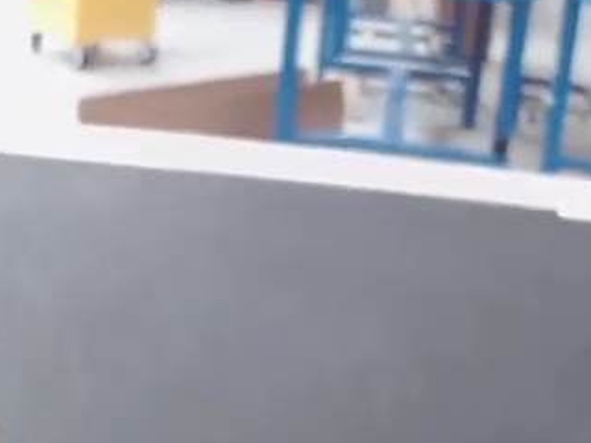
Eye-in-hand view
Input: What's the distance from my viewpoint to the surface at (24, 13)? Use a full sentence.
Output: Looking through the camera, the surface at (24, 13) is about 5.66 m away.
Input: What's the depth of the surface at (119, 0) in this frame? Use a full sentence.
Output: Seen from the camera, the surface at (119, 0) lies at a depth of 4.51 m.
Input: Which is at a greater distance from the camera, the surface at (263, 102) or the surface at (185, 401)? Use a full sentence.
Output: Comparing how far the surface at (263, 102) and the surface at (185, 401) are from the camera, the farther is the surface at (263, 102).
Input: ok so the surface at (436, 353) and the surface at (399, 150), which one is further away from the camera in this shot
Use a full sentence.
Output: Seen from the camera, of the surface at (436, 353) and the surface at (399, 150) the further one is the surface at (399, 150).
